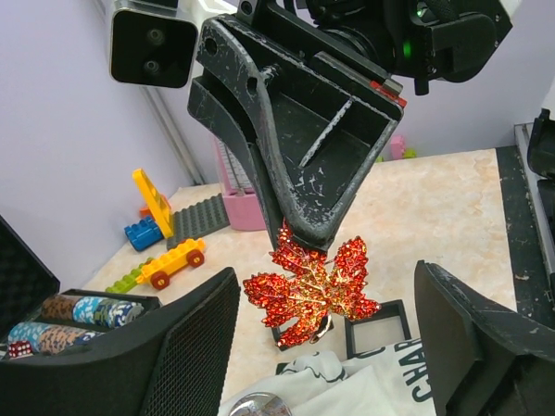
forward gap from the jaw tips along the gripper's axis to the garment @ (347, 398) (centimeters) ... 1.1
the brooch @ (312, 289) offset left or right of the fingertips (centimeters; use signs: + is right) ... -0.6
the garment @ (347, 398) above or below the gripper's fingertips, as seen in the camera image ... below
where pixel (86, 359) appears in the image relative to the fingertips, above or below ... below
